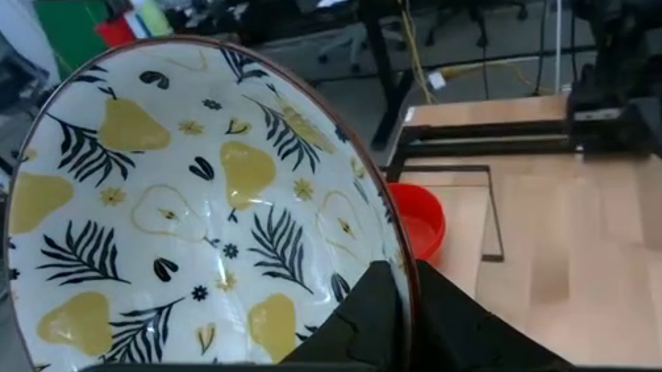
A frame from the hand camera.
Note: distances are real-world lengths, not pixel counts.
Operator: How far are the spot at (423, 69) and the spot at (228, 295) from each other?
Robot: The spot at (423, 69) and the spot at (228, 295) sit about 272.3 cm from each other.
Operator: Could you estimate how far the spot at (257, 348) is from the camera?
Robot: The spot at (257, 348) is at a depth of 14.6 cm.
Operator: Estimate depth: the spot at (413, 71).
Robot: The distance between the lens and the spot at (413, 71) is 272.4 cm.
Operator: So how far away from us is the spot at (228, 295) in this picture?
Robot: The z-distance from the camera to the spot at (228, 295) is 15.0 cm.
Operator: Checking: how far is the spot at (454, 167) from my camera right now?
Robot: Measured from the camera, the spot at (454, 167) is 78.7 cm away.
